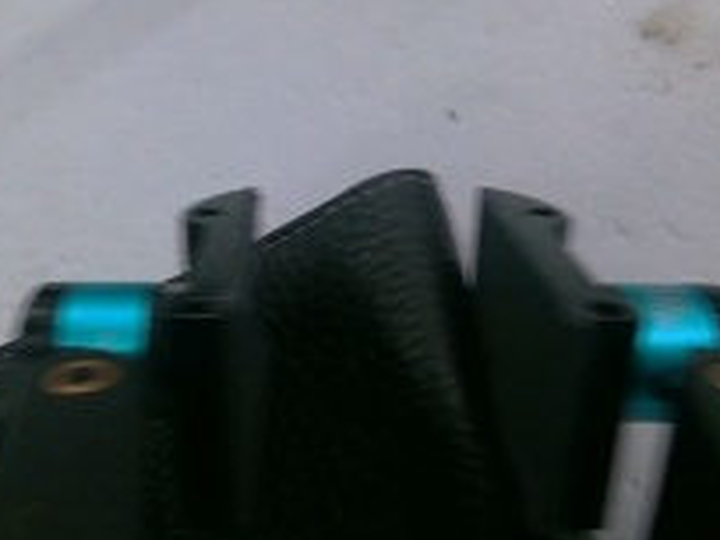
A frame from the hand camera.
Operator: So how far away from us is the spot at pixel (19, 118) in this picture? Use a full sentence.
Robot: From the look of it, the spot at pixel (19, 118) is 15.3 centimeters from the camera.
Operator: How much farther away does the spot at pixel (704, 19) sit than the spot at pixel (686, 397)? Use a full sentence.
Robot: Taking the spot at pixel (686, 397) as the reference, the spot at pixel (704, 19) is farther away by 6.3 centimeters.
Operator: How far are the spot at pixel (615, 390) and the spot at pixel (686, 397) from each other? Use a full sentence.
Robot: Going straight from the spot at pixel (615, 390) to the spot at pixel (686, 397) covers 0.7 centimeters.
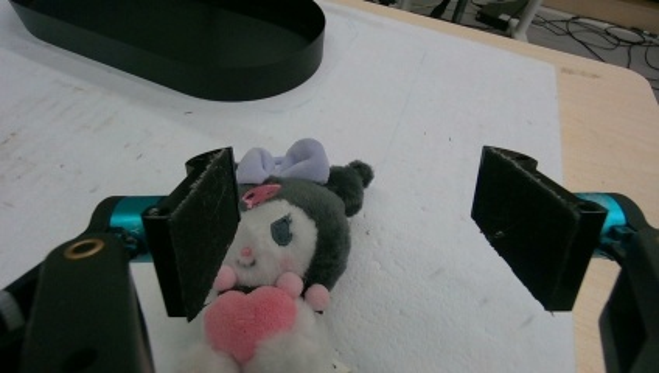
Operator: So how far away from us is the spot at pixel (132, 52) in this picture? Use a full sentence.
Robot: From the look of it, the spot at pixel (132, 52) is 25.0 centimeters from the camera.
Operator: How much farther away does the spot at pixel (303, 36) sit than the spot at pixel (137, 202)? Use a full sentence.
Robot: Taking the spot at pixel (137, 202) as the reference, the spot at pixel (303, 36) is farther away by 24.3 centimeters.
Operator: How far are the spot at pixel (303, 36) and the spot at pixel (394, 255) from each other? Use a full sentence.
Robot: Going straight from the spot at pixel (303, 36) to the spot at pixel (394, 255) covers 23.7 centimeters.
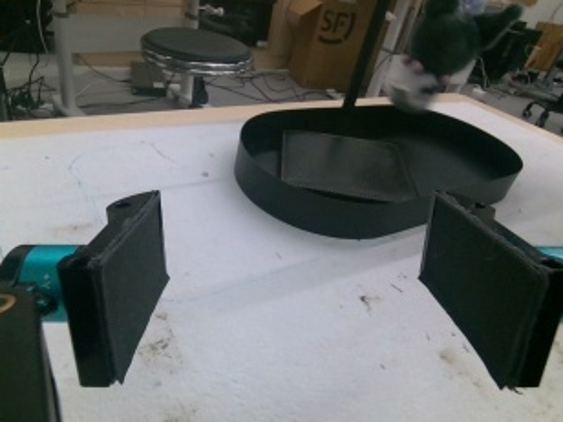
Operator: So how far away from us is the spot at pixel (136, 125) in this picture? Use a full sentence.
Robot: From the look of it, the spot at pixel (136, 125) is 36.0 centimeters from the camera.
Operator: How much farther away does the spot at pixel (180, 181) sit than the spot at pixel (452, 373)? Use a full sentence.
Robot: Taking the spot at pixel (452, 373) as the reference, the spot at pixel (180, 181) is farther away by 9.3 centimeters.
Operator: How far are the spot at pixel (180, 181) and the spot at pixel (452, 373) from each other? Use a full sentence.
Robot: Going straight from the spot at pixel (180, 181) to the spot at pixel (452, 373) covers 21.5 centimeters.
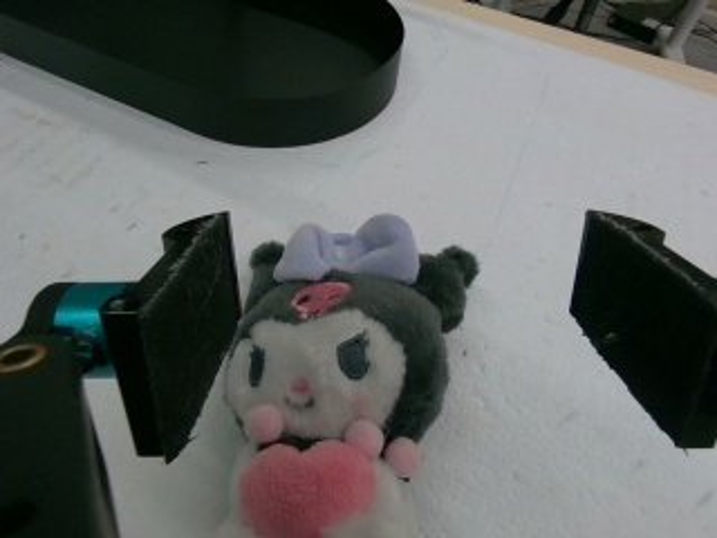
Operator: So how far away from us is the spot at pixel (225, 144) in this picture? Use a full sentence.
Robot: From the look of it, the spot at pixel (225, 144) is 25.5 centimeters from the camera.
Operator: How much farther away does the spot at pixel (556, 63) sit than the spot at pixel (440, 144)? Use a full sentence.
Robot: Taking the spot at pixel (440, 144) as the reference, the spot at pixel (556, 63) is farther away by 6.3 centimeters.
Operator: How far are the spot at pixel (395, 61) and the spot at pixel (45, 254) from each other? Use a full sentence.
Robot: Going straight from the spot at pixel (395, 61) to the spot at pixel (45, 254) covers 19.6 centimeters.
